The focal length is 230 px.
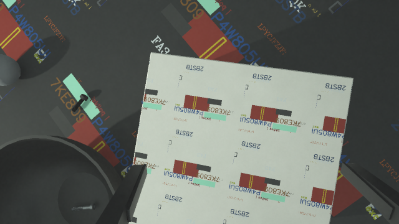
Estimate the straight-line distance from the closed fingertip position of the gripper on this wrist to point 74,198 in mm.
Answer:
264

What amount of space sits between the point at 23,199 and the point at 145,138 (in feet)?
0.705

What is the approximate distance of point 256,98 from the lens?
17.4 centimetres

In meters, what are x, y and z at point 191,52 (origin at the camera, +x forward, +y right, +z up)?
(0.280, -0.009, 0.072)

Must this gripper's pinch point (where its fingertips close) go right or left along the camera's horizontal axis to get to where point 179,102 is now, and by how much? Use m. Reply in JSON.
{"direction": "left", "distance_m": 0.039}

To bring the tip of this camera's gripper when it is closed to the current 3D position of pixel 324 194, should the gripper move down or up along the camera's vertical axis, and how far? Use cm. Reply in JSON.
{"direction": "down", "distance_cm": 2.9}

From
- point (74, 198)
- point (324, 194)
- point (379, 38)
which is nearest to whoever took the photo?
point (324, 194)

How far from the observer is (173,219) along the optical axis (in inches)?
7.13

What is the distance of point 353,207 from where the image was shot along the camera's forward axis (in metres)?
0.250

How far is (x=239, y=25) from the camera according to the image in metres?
0.272

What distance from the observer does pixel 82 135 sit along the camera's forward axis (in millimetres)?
299

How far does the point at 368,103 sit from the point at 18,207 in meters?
0.419

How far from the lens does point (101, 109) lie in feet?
0.971

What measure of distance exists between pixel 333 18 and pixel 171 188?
0.248 meters

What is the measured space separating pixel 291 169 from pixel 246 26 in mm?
175

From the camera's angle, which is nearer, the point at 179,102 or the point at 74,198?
the point at 179,102

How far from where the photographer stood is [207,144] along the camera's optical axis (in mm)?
178

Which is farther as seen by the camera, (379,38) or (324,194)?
(379,38)

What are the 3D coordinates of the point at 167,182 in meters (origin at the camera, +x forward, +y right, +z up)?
(0.182, -0.025, -0.056)

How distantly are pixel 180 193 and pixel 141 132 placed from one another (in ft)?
0.186

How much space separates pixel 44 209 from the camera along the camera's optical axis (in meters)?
0.294

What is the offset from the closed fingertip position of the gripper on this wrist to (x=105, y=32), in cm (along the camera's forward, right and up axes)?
(17.6, -14.4, 13.2)

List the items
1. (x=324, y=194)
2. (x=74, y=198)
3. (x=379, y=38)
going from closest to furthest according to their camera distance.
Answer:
(x=324, y=194) → (x=379, y=38) → (x=74, y=198)

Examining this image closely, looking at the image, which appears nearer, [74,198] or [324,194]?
[324,194]

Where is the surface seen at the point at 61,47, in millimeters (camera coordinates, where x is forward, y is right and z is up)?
(306, -181, 85)

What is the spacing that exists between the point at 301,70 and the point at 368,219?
17.5cm

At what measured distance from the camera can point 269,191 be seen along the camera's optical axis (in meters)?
0.171
